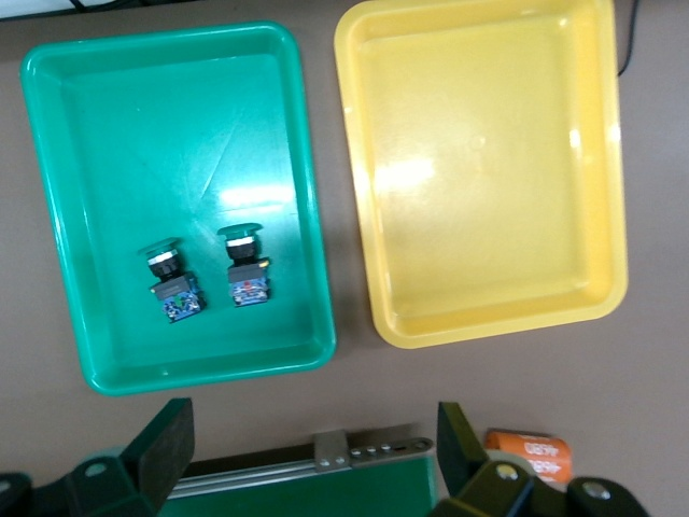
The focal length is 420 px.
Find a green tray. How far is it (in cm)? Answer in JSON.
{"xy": [170, 134], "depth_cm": 40.9}
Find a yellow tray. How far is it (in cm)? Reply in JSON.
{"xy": [479, 102], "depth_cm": 42.1}
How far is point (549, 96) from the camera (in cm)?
42.3
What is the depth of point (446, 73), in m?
0.415
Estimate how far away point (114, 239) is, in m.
0.418
